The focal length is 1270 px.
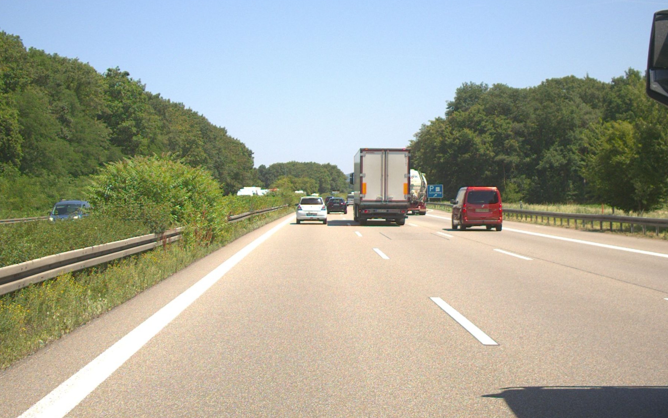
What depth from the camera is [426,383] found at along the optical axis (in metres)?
10.3

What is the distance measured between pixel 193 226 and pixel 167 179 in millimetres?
1420

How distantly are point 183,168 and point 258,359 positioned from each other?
2433 cm

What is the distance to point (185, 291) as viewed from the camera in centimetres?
1960

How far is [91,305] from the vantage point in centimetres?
1582

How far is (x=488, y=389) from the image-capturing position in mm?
9919

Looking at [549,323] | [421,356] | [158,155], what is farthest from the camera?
[158,155]

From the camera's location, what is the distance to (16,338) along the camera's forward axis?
12.8m

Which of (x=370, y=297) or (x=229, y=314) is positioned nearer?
(x=229, y=314)

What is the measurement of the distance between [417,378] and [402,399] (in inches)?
41.2

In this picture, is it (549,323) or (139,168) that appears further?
(139,168)

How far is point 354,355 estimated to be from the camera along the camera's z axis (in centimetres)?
1201

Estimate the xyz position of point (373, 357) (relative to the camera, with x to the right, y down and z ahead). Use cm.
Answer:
(37, 138, 1185)

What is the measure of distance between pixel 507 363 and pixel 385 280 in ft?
34.9

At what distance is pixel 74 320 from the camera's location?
14.4 metres

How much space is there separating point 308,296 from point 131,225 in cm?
666

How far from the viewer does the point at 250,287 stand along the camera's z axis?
20.6 m

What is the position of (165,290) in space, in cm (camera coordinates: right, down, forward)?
(-259, 125, 1947)

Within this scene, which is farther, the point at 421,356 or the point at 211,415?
the point at 421,356

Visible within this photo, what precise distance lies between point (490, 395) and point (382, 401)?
0.89 m

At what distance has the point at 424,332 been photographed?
13990mm

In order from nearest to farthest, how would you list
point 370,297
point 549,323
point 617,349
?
point 617,349 → point 549,323 → point 370,297

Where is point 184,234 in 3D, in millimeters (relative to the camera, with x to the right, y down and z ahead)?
(-3559, 602, 30096)
